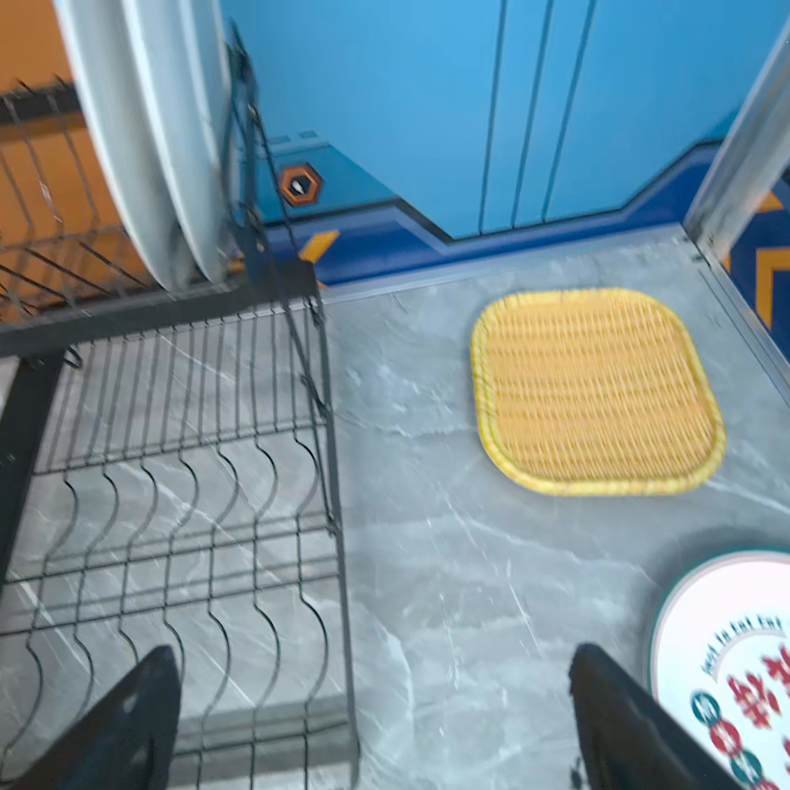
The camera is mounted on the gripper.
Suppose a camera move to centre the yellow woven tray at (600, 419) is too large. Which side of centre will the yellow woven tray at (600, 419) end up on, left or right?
left
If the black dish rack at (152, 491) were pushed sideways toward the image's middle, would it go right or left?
right
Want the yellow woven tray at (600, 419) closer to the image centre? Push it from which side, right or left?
right
